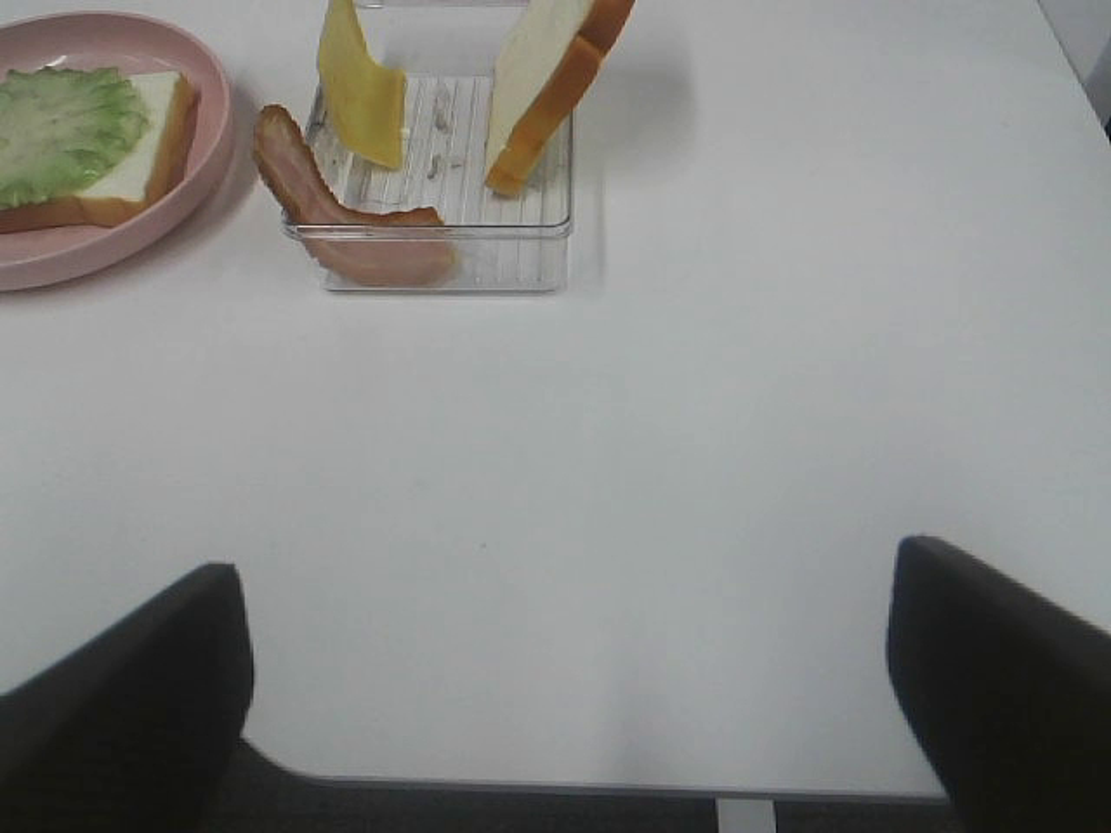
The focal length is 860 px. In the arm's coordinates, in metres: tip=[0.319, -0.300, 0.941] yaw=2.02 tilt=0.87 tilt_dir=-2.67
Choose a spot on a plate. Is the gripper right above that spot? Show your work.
Plate: pixel (103, 252)
Spot straight below the gripper: (554, 763)
Error right in the image ≈ -0.219 m
Error up in the image ≈ 0.230 m
Image right, in the arm's axes = (cos(yaw), sin(yaw)) = (cos(2.02), sin(2.02)) = (-0.434, 0.901)
Image up, in the arm's axes = (-sin(yaw), cos(yaw)) = (-0.901, -0.434)
Move = error right × image right + error up × image up = -0.219 × (-0.434, 0.901) + 0.230 × (-0.901, -0.434) = (-0.112, -0.297) m
New position = tip + move = (0.319, -0.300) + (-0.112, -0.297) = (0.207, -0.597) m
Length of the move = √((-0.112)² + (-0.297)²) = 0.317 m
Lined up (within 0.02 m)? 0.317 ≥ 0.02, so no
